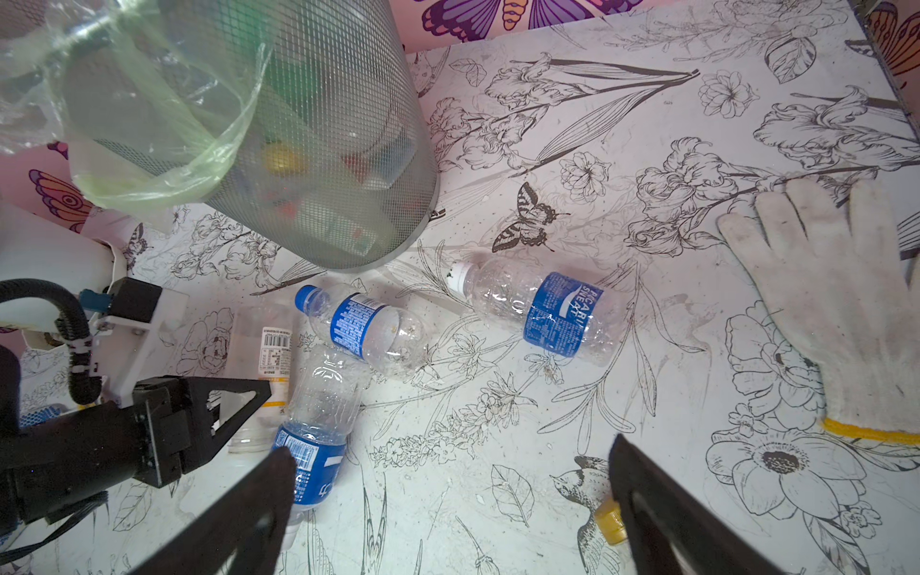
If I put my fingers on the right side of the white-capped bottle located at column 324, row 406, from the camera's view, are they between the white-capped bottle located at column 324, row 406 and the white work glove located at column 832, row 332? yes
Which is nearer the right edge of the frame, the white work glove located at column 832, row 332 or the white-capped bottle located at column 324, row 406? the white work glove
